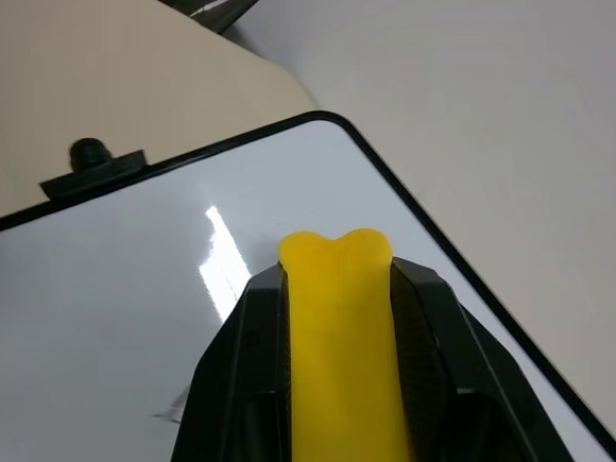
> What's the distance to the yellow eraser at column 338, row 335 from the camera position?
9.0cm.
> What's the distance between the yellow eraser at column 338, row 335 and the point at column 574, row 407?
6.6cm.
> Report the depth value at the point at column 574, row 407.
10.5cm.
